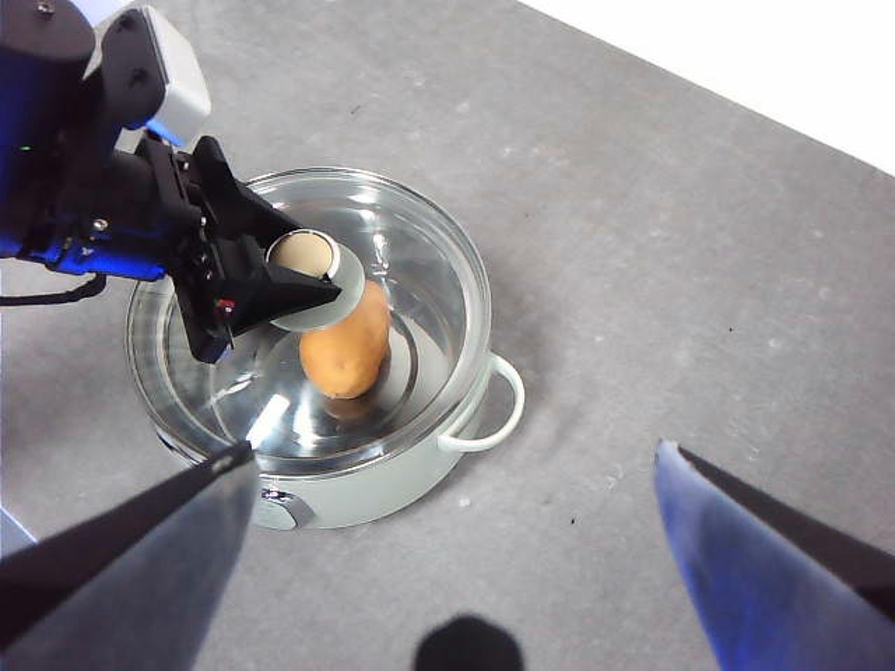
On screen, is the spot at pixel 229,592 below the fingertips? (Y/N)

Y.

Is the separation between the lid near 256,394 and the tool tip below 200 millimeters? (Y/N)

N.

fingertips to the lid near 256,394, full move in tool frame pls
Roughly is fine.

Left 158 millimeters, then down 153 millimeters, then forward 331 millimeters.

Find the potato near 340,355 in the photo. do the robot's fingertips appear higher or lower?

Lower.

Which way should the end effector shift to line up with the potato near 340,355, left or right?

Left.

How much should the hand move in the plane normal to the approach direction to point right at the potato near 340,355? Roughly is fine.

Left 83 millimeters, then down 105 millimeters.

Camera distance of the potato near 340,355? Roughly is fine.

449 millimeters.

